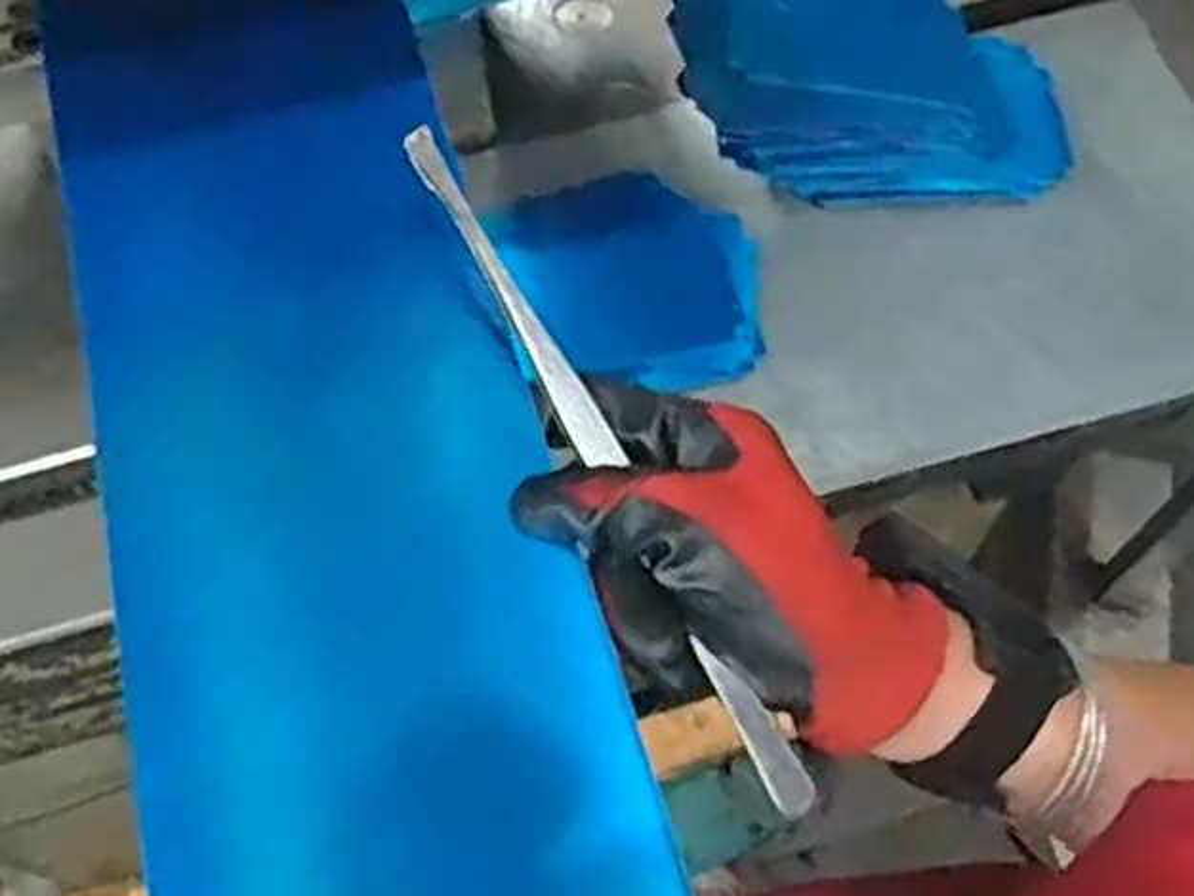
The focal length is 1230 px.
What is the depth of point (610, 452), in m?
0.392
